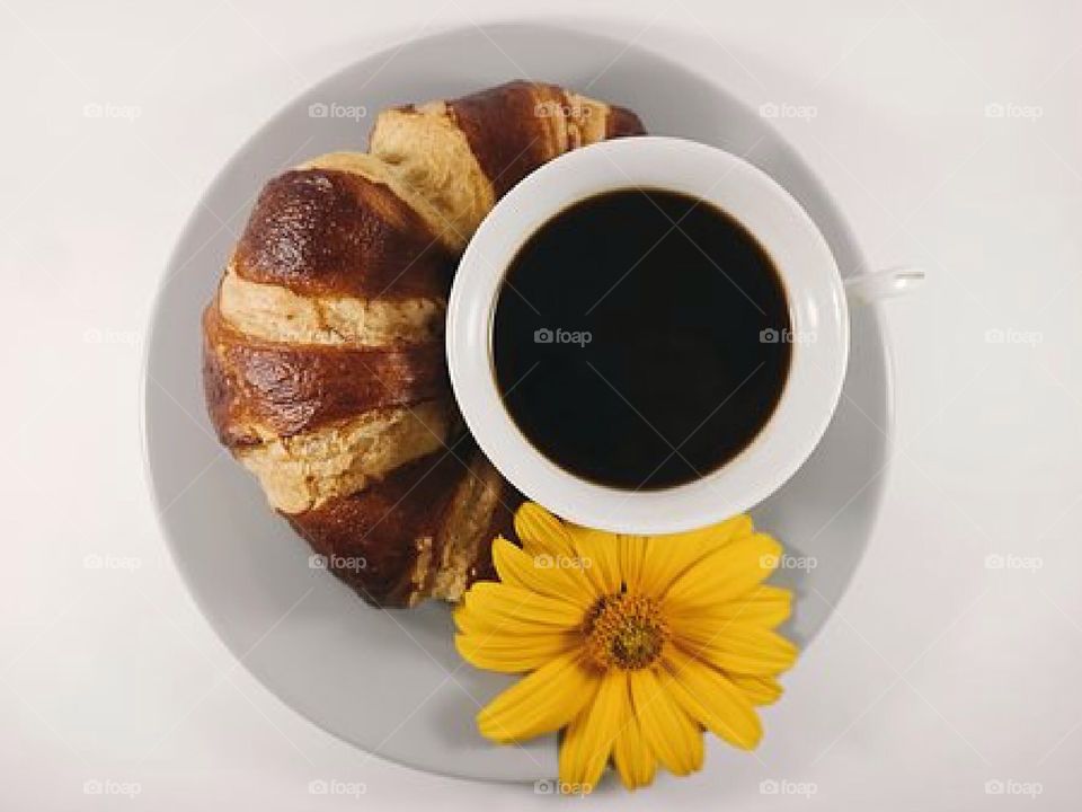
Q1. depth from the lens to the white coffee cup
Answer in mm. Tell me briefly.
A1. Roughly 384 millimetres.

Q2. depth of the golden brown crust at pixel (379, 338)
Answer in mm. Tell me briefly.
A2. Roughly 377 millimetres.

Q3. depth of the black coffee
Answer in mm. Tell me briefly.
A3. Roughly 390 millimetres.

